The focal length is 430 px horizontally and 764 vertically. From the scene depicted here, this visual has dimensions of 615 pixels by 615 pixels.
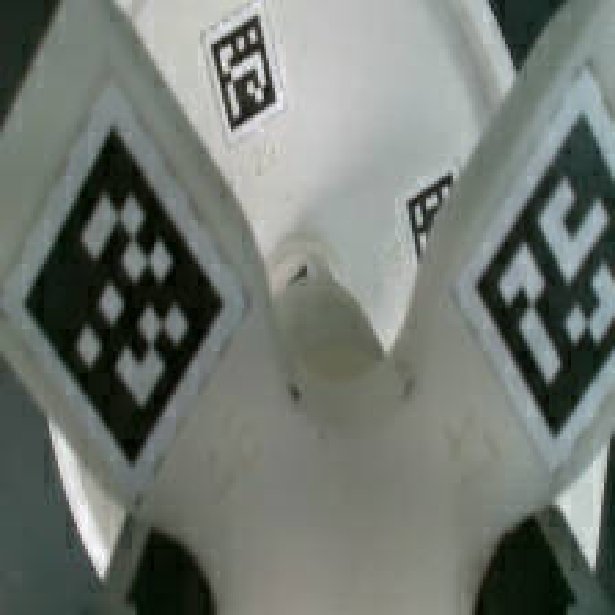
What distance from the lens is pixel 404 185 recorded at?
0.20 meters

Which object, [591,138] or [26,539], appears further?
[26,539]

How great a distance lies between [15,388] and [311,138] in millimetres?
140

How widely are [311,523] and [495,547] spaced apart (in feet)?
0.10

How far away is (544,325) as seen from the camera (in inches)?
2.48

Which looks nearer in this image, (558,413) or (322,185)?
(558,413)

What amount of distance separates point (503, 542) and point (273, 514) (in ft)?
0.12

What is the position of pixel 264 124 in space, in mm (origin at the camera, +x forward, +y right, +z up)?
(189, -20, 44)

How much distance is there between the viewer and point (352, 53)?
189mm

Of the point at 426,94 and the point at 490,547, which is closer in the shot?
the point at 490,547

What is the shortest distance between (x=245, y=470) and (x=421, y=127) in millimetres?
156

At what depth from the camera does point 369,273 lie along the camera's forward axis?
205mm

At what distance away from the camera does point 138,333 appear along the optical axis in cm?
6.0

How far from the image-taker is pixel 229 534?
0.224 ft

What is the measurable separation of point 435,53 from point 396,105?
0.068ft

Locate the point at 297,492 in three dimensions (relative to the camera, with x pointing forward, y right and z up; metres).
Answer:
(0.068, -0.002, -0.017)

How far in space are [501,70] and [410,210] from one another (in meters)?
0.05

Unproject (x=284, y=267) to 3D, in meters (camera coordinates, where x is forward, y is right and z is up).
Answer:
(0.188, -0.012, 0.009)

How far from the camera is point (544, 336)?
0.207ft

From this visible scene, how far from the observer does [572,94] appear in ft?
0.19

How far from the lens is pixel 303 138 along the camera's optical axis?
0.19 metres
